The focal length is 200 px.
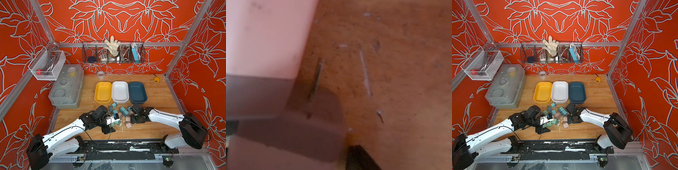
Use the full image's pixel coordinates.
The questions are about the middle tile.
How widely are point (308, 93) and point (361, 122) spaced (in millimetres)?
32

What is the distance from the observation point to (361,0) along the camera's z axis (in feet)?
0.281

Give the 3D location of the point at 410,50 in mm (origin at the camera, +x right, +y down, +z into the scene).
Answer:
(30, -15, 97)

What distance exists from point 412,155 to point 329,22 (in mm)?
73

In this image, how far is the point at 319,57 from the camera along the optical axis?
0.092m

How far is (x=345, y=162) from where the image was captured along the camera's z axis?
11.5 cm

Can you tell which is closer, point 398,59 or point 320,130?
point 320,130

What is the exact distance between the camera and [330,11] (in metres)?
0.085

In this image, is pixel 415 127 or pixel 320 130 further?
pixel 415 127

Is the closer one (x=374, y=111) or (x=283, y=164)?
(x=283, y=164)

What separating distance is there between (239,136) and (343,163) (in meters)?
0.060

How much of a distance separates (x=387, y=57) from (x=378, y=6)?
2.1 cm

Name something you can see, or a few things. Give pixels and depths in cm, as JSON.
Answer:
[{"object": "pink plug", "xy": [280, 167], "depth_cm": 7.8}]

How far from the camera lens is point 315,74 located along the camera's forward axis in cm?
9.5

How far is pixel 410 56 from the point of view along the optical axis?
0.098 m

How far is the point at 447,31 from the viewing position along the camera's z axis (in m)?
0.096

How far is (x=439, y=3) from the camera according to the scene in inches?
3.58

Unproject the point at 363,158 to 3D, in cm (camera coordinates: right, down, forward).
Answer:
(0.9, 2.8, 9.8)
